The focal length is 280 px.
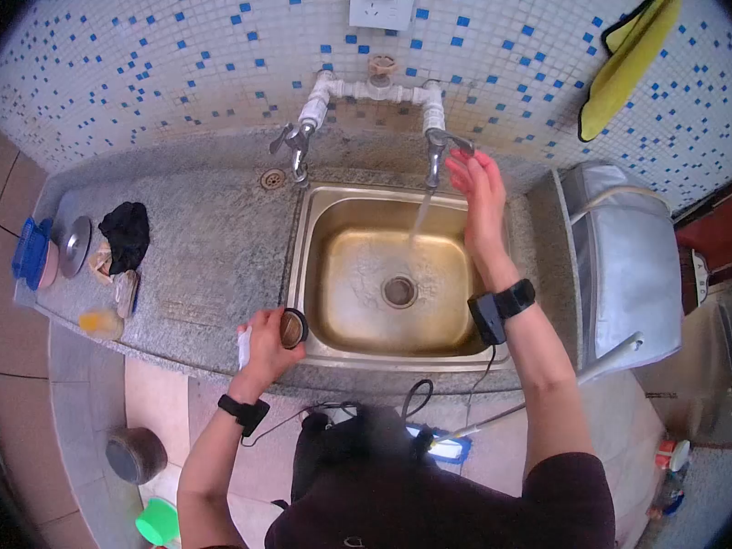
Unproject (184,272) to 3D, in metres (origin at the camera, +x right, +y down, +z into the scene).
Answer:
(-0.498, -0.004, 0.656)

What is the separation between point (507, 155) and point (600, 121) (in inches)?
10.86

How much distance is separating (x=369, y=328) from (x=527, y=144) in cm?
66.8

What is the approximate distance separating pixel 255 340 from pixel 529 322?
401mm

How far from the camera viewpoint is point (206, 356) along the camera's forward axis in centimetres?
59.8

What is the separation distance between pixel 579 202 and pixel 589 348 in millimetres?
362

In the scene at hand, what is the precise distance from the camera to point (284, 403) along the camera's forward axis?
1348 millimetres

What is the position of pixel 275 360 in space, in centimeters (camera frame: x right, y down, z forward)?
(-14.1, 13.4, 40.9)

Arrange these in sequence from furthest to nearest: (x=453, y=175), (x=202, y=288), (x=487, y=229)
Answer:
(x=202, y=288) → (x=453, y=175) → (x=487, y=229)

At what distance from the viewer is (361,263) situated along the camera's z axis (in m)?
0.869

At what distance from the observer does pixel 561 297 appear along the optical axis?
1.858 feet

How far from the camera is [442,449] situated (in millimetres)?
1260

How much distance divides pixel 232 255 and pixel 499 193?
62.3cm

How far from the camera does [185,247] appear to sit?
0.674m

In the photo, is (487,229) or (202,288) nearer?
(487,229)

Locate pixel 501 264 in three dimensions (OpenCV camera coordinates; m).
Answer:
(0.169, -0.012, 0.324)

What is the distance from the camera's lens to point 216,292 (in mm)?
642

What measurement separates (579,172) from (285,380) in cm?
91.5

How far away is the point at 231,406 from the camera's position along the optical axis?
1.074ft

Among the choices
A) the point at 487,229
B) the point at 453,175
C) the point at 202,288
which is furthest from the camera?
the point at 202,288

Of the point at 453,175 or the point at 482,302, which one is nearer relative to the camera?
the point at 482,302

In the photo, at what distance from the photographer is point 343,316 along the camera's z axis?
80.8 centimetres
